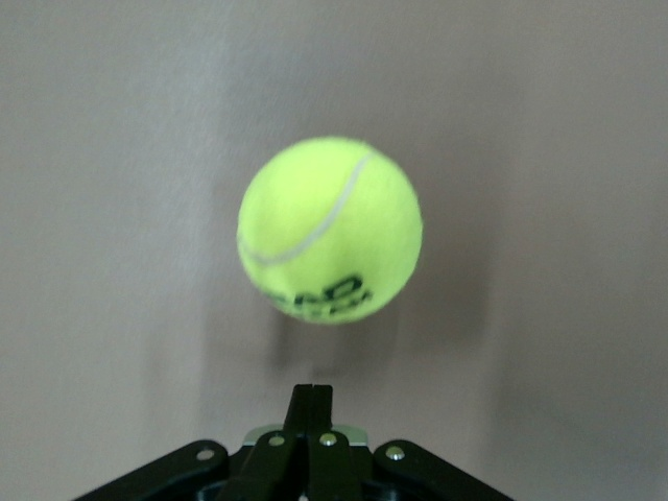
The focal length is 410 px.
[request] Compared to 4 cm, is the yellow-green tennis ball wider? Yes or no?
[reply] Yes
[request] Tell me the distance from the viewpoint to the yellow-green tennis ball. Report lengths in centimetres.
[reply] 12.1 cm
